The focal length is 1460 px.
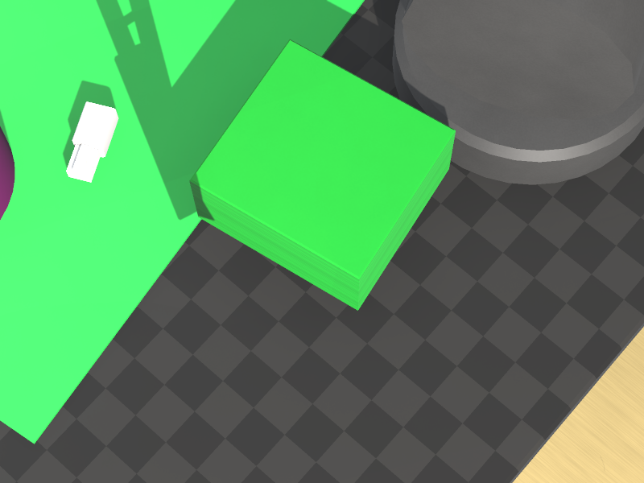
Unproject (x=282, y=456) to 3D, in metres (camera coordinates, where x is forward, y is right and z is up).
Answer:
(0.659, -0.018, -0.097)

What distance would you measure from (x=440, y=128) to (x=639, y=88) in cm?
9.9

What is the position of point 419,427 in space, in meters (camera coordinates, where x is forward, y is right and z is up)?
(0.663, 0.044, -0.085)

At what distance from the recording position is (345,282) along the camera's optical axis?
2.146 feet

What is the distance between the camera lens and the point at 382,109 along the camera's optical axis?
26.25 inches

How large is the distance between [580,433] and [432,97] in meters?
0.726

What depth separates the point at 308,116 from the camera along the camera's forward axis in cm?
66.6

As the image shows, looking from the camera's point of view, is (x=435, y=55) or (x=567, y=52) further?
(x=435, y=55)

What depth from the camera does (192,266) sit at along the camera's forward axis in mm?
692

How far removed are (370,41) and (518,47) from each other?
14.4cm

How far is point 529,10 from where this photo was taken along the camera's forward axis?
573mm

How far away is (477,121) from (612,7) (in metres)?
0.120

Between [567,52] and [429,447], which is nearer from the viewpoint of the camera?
[567,52]

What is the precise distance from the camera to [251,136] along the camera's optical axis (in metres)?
0.663

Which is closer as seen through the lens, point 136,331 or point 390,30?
point 136,331

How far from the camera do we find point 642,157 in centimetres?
70.9

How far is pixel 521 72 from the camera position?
0.621 m

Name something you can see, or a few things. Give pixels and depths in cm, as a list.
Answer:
- plug (91, 140): 70.0 cm
